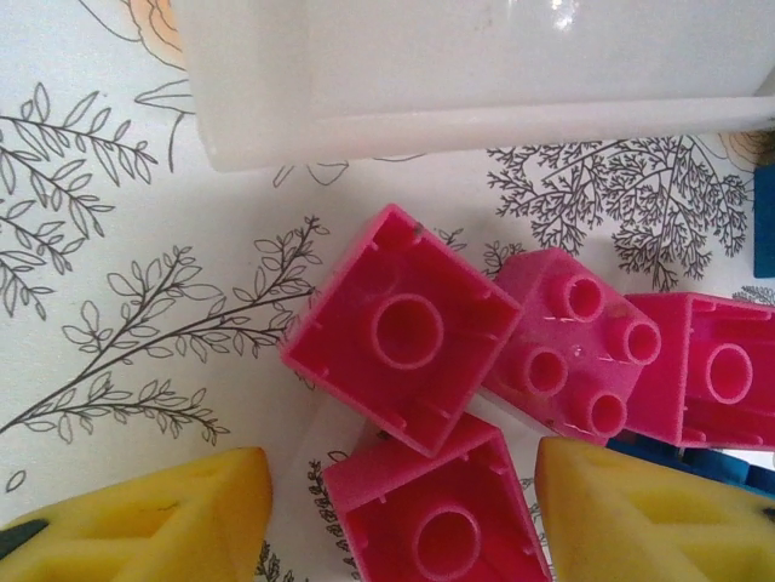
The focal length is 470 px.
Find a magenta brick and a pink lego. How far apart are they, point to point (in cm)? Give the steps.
Magenta brick: pixel (569, 366), depth ≈ 9.3 cm
Pink lego: pixel (445, 518), depth ≈ 8.7 cm
Difference in the image plane ≈ 3.7 cm
Depth difference = 9.3 − 8.7 = 0.6 cm
Total distance = √(difference in the image plane² + depth difference²) = √(3.7² + 0.6²) = 3.7 cm
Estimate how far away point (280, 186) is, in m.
0.097
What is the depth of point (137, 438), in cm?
8.9
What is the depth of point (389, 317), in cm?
8.4
